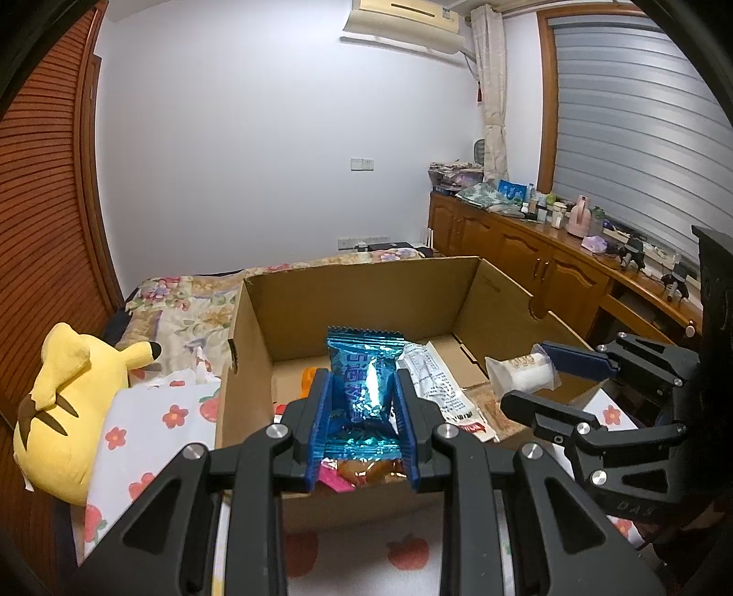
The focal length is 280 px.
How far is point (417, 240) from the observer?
2.305 m

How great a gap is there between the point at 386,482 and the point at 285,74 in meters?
2.049

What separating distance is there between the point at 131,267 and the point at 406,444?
2.304m

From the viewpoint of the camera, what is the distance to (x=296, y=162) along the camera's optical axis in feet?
5.507

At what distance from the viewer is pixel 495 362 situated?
0.453 feet

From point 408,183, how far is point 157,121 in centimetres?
190.2

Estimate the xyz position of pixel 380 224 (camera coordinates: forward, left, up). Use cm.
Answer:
(212.8, -12.1, 61.9)

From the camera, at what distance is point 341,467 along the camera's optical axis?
0.669 ft

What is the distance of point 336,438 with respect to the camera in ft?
0.334

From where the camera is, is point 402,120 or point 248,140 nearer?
point 248,140

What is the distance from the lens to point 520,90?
1.337m

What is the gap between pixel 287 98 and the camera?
1420 millimetres

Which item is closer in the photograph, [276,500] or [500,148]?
[276,500]

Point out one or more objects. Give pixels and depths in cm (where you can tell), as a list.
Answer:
- open cardboard box [367,284]: 33.2 cm
- wooden cabinet [554,258]: 117.0 cm
- yellow plush toy [69,404]
- shiny blue snack packet [367,367]: 12.2 cm
- flower-print cloth [151,422]: 24.2 cm

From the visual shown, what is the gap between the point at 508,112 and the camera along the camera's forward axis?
152.4 cm

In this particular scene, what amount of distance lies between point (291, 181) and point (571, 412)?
6.392 ft

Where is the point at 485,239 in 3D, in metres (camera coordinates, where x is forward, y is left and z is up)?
(1.638, -0.763, 0.409)

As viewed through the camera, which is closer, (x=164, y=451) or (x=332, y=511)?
(x=332, y=511)
